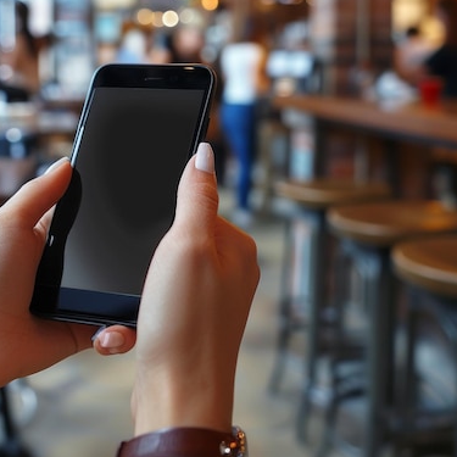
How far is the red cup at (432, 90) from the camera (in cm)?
311.3
